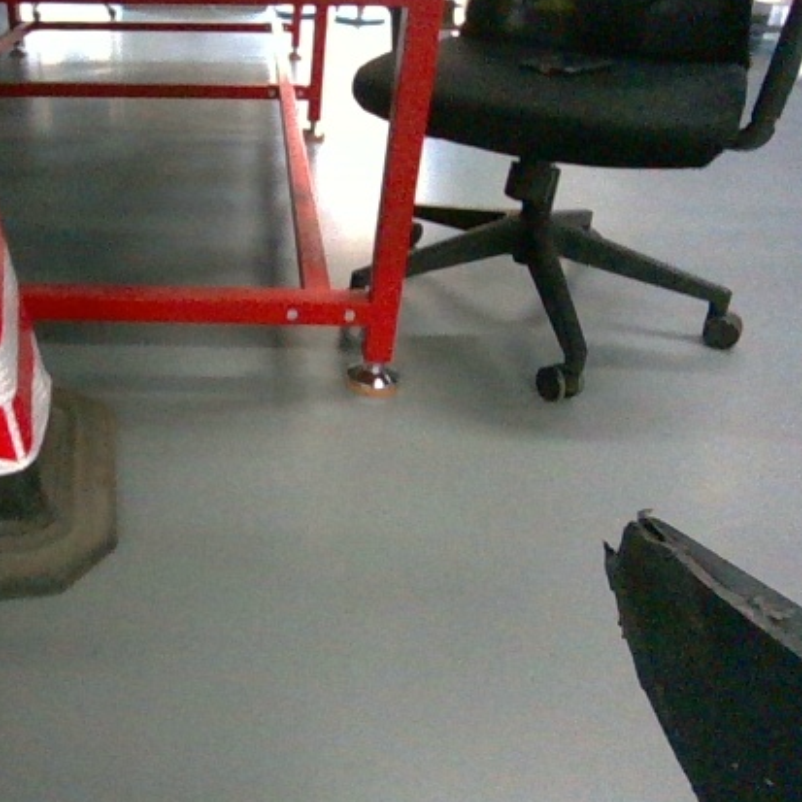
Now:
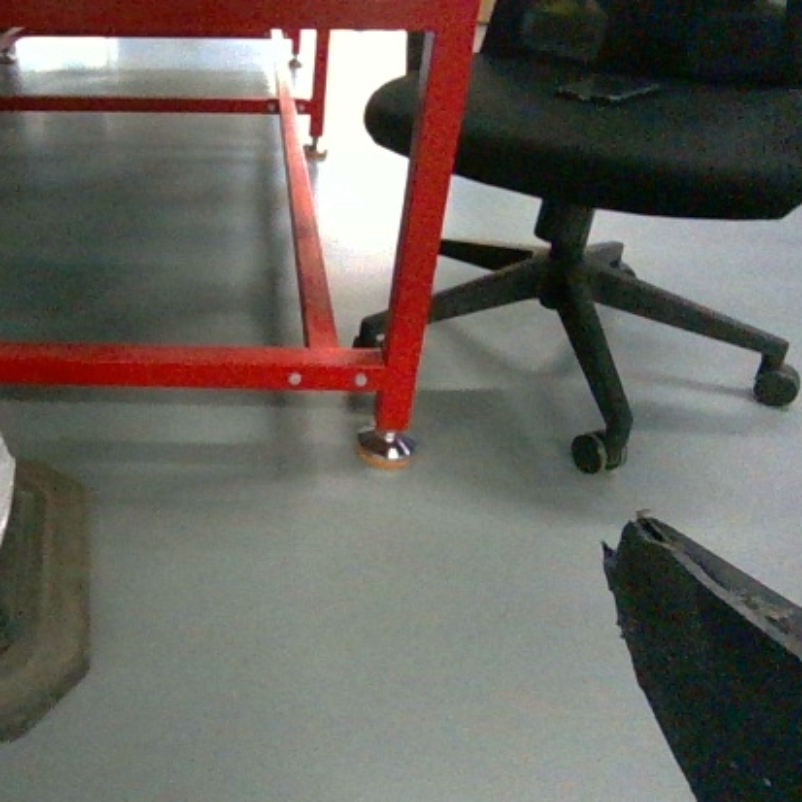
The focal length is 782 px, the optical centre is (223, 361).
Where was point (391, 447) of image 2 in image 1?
[377, 378]
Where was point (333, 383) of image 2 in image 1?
[325, 318]
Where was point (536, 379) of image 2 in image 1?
[508, 326]
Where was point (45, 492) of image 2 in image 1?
[75, 411]
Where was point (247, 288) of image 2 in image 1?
[250, 253]
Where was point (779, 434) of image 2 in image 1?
[724, 371]
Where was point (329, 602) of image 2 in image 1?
[321, 497]
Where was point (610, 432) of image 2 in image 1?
[568, 362]
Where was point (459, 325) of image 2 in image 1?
[437, 279]
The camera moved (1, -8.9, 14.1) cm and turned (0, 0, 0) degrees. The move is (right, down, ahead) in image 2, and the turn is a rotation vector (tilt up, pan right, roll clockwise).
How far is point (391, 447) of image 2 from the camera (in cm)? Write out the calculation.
Match in image 1: (377, 378)
Lens distortion: small
Corrected for the turn = (377, 378) rotated by (0, 0, 0) degrees = (377, 378)
Shift in y = 378 - 447 = -69 px
Pixels from centre = 378 - 361 = 17 px
Depth = (focal length * move down - pixels from centre * move ahead) / shift = (782 * (-8.9) - 17 * 14.1) / (-69) = (-6959.8 - 239.7) / (-69) = -7199.5 / (-69) = 104.3 cm
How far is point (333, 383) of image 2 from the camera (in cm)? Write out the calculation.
Match in image 1: (325, 318)
Lens distortion: small
Corrected for the turn = (325, 318) rotated by (0, 0, 0) degrees = (325, 318)
Shift in y = 318 - 383 = -65 px
Pixels from centre = 318 - 361 = -43 px
Depth = (focal length * move down - pixels from centre * move ahead) / shift = (782 * (-8.9) - (-43) * 14.1) / (-65) = (-6959.8 - (-606.3)) / (-65) = -6353.5 / (-65) = 97.7 cm
